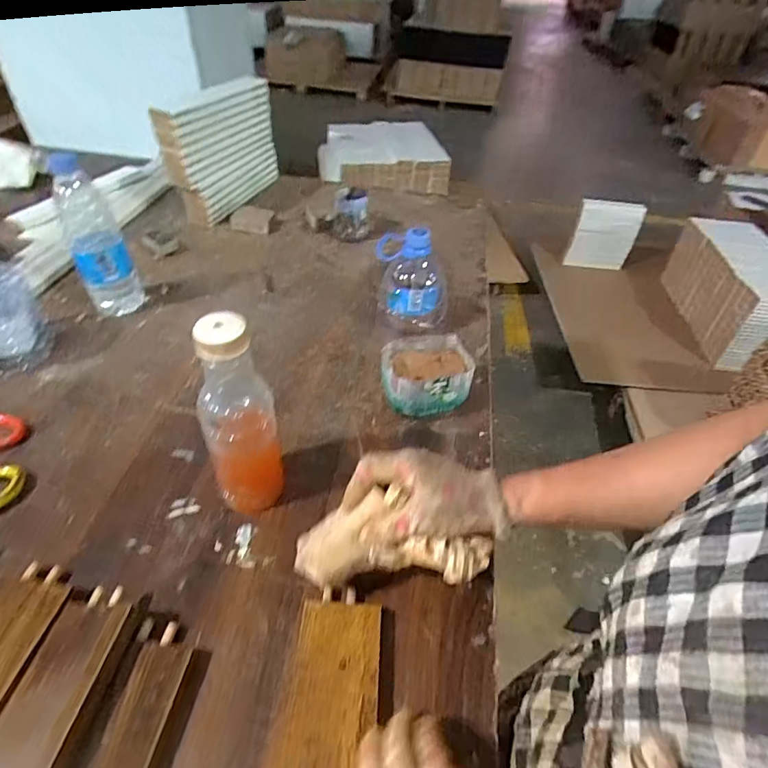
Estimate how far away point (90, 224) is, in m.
0.632
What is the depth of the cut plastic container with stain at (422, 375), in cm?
60.6
